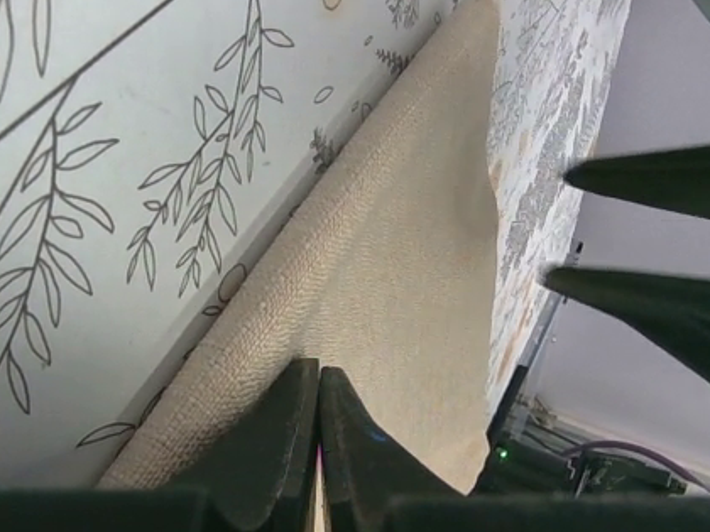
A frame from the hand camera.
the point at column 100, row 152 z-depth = 8.1cm
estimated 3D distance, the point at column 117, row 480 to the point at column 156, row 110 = 5.4cm
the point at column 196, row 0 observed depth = 8.9cm
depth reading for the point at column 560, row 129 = 40.5cm
